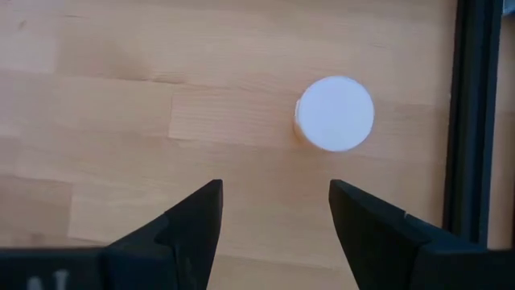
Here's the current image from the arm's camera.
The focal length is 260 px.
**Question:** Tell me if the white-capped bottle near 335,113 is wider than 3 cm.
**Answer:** yes

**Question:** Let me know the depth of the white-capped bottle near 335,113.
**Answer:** The white-capped bottle near 335,113 is at a depth of 15.2 cm.

